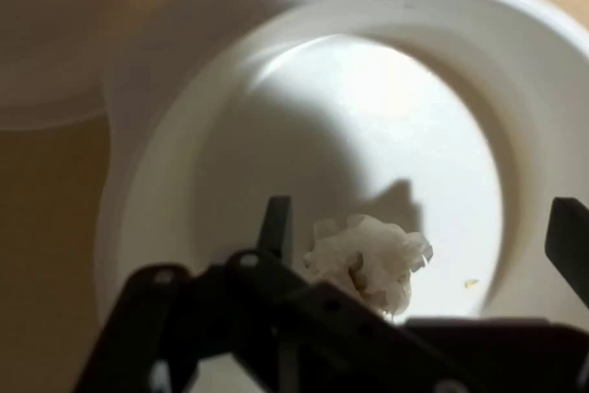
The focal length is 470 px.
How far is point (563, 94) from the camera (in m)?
0.198
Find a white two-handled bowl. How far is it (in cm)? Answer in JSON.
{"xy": [558, 89], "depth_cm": 19.8}
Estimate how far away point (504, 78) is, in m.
0.226
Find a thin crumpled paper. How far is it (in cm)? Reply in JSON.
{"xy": [388, 256], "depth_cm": 21.6}
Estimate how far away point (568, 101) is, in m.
0.199
